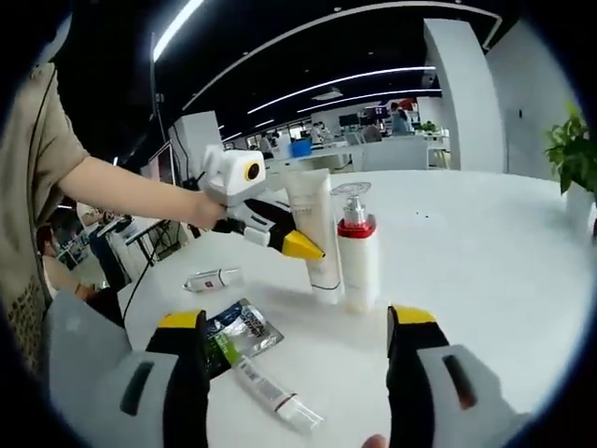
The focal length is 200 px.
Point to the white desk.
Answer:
[485,243]

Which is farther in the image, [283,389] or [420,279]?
[420,279]

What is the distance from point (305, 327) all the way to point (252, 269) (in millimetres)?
200

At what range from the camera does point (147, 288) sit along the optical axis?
1.301 ft

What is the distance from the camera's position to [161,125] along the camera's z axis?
0.631 metres

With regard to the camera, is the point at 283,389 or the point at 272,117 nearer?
the point at 283,389

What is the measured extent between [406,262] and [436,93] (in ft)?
21.079

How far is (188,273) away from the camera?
436mm

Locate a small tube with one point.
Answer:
[269,395]

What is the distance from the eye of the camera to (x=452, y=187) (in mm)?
543

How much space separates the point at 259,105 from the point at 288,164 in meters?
3.106

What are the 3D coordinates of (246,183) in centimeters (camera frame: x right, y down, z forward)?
(-6.5, -5.2, 24.5)

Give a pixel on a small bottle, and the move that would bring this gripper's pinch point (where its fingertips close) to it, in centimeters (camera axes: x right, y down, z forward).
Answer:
(211, 277), offset (-18.1, 5.3, 22.7)

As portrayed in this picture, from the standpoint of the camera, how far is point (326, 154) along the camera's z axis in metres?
2.568

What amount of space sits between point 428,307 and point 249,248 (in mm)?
417

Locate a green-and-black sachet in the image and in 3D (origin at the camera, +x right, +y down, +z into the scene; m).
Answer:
[233, 334], at (-0.091, 0.160, 0.240)

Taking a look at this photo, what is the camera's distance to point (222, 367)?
18.7 cm

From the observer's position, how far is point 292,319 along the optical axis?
0.255 m

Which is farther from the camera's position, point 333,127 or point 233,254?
point 333,127

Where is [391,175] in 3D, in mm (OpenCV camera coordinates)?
(454, -232, 846)

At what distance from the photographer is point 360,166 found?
217.6 cm
